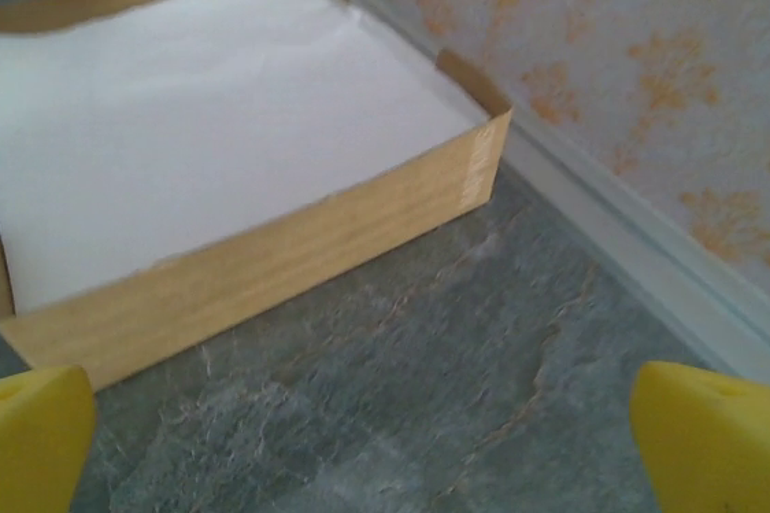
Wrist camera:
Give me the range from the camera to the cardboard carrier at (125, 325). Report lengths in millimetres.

182 mm

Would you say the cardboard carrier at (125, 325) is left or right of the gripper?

left

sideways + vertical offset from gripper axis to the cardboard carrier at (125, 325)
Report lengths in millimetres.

left: 81 mm / down: 49 mm

